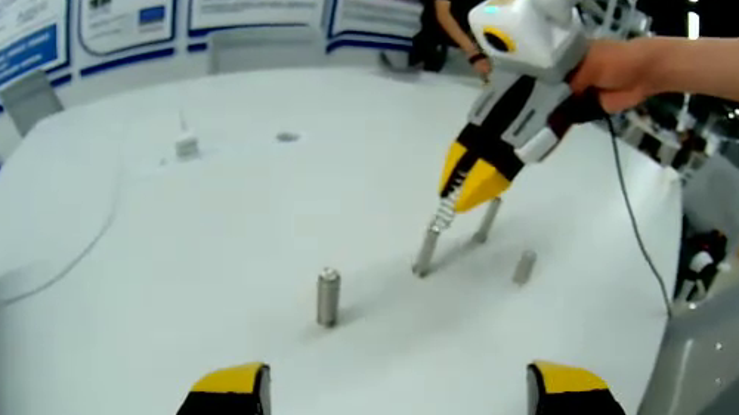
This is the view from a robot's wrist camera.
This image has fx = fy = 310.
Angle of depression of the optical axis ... 35 deg
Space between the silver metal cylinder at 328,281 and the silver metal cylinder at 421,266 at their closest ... 91 millimetres
